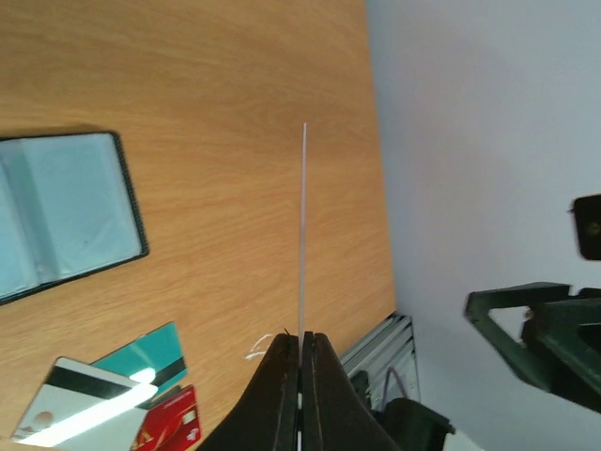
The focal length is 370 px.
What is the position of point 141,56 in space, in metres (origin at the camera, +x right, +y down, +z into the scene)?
(-0.136, -0.145, 0.318)

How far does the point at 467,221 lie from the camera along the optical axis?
25.82 inches

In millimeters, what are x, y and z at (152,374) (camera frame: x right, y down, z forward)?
(-123, 129, 311)

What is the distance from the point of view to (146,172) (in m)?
0.316

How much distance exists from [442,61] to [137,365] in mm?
657

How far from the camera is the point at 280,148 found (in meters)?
0.461

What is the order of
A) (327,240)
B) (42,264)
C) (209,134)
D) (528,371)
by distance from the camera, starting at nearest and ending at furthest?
(528,371), (42,264), (209,134), (327,240)

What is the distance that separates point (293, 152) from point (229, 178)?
4.74 inches

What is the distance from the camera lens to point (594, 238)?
0.221 m

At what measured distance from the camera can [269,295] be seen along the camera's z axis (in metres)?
0.432

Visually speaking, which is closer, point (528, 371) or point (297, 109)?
point (528, 371)

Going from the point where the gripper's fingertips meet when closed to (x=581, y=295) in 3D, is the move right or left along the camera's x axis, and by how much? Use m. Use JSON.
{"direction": "right", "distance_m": 0.167}

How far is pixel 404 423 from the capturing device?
0.428 metres

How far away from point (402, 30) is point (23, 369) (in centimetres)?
73.6

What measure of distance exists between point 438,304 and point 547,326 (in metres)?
0.587

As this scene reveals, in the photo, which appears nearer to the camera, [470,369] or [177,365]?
[177,365]

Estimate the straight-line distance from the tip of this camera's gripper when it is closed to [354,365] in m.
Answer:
0.522

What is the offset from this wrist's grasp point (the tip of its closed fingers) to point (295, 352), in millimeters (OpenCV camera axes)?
(-1, -4, -13)

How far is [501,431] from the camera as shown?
678mm

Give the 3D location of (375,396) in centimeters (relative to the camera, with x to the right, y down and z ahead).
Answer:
(13.2, 29.4, 62.0)

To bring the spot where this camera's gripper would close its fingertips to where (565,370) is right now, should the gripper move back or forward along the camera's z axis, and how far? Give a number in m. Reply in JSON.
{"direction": "forward", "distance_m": 0.117}

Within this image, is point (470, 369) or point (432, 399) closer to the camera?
point (470, 369)

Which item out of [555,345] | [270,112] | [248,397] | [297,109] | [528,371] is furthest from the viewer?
[297,109]

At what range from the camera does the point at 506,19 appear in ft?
1.907

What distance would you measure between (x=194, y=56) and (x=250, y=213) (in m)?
0.170

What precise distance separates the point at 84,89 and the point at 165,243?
0.138 metres

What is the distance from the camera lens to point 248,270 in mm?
407
